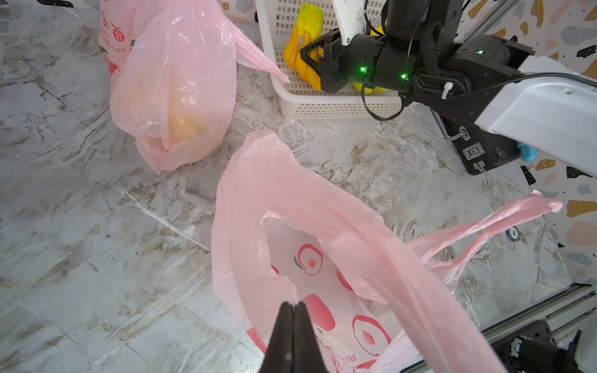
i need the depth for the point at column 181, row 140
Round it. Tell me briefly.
About 29 cm from the camera.
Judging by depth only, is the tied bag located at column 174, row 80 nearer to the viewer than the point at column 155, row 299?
yes
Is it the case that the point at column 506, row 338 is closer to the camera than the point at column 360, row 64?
no
